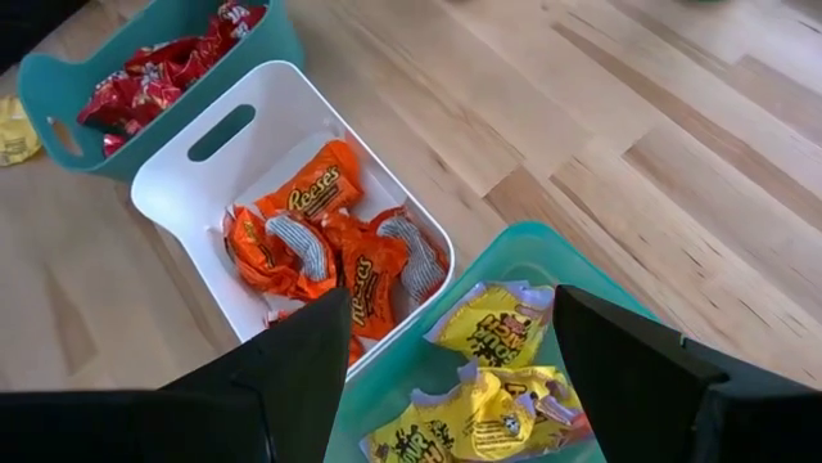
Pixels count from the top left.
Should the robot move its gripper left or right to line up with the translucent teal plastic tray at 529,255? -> right
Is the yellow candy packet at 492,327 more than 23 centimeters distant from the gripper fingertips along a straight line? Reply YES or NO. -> NO
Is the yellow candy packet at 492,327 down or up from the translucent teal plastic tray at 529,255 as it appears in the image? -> down
